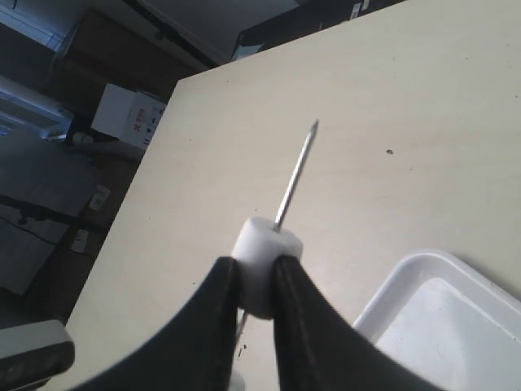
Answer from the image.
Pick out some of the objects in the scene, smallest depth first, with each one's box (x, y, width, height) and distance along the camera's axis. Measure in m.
white plastic tray: [354, 250, 167, 141], 0.271 m
white box: [91, 84, 75, 66], 1.598 m

